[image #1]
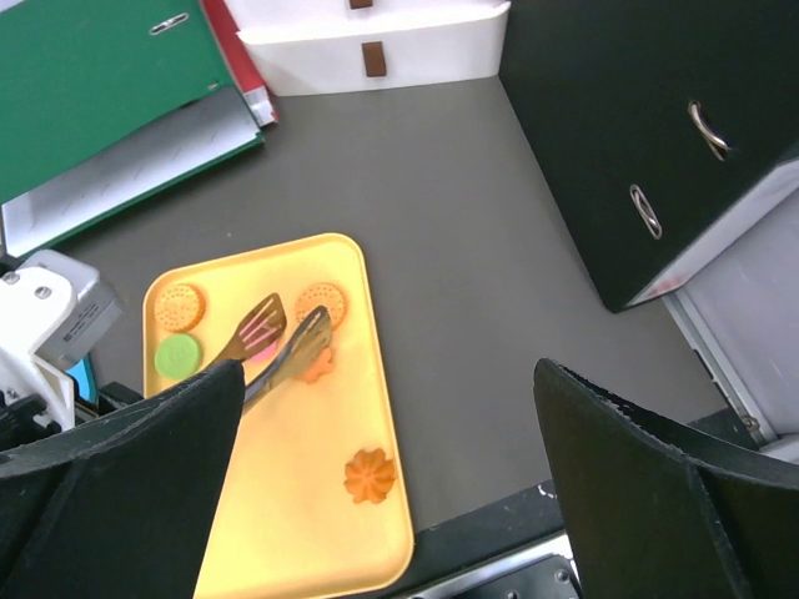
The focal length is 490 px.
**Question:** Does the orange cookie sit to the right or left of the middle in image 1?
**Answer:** left

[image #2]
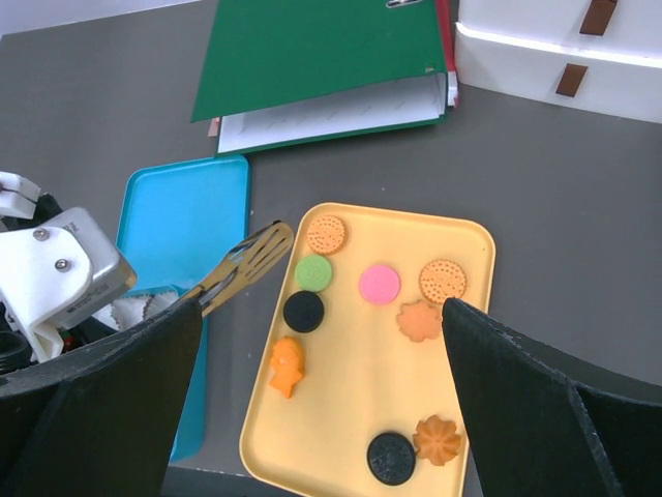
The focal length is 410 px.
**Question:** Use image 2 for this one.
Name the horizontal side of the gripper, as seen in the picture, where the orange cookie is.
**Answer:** right

